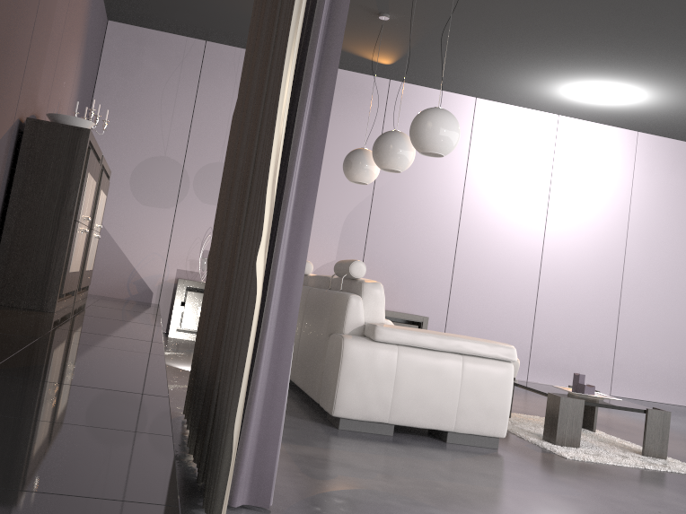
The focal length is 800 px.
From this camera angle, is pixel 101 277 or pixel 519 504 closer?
pixel 519 504

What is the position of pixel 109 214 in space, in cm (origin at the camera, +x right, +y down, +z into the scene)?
(-231, -42, 779)

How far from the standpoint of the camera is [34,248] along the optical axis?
4482 mm

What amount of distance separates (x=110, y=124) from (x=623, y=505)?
6.10m

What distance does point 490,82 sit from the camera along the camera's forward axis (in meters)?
8.02

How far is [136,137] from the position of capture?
25.8 feet

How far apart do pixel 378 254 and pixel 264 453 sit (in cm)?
609

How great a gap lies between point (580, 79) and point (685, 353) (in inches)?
144

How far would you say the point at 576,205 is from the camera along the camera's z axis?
8955 mm

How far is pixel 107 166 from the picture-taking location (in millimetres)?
6199

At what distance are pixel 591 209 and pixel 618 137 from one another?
0.90 metres

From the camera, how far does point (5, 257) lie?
445cm

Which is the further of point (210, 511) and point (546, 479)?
point (546, 479)

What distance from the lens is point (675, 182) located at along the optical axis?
925cm

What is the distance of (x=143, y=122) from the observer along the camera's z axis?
787cm

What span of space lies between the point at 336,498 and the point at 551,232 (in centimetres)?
670

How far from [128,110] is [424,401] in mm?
5044

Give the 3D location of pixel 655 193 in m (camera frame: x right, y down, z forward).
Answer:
(3.58, -0.74, 9.19)

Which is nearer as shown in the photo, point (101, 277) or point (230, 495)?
point (230, 495)

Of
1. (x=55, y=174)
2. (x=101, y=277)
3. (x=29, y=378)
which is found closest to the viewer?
(x=29, y=378)

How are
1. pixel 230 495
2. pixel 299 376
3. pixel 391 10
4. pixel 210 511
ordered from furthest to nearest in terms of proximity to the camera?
pixel 391 10, pixel 299 376, pixel 230 495, pixel 210 511

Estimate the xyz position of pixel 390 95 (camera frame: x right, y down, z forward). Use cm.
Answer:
(51, -174, 847)

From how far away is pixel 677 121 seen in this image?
848cm
